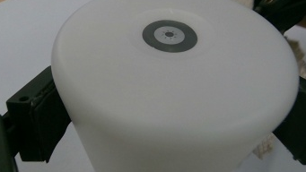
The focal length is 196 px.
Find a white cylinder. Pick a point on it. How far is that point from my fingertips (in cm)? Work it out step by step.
Where the fingertips would meet: pixel (157, 79), depth ≈ 11.4 cm
White cylinder: pixel (175, 80), depth ≈ 5.6 cm
Ahead = object depth - fingertip depth = 5.6 - 11.4 = -5.8 cm
Right of the fingertips ≈ 0.0 cm
Down from the fingertips ≈ -0.3 cm
Total distance = √(ahead² + right² + down²) = √((-5.8)² + 0.0² + (-0.3)²) = 5.8 cm
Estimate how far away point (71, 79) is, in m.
0.058
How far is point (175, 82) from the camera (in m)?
0.056
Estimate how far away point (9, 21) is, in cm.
29.3
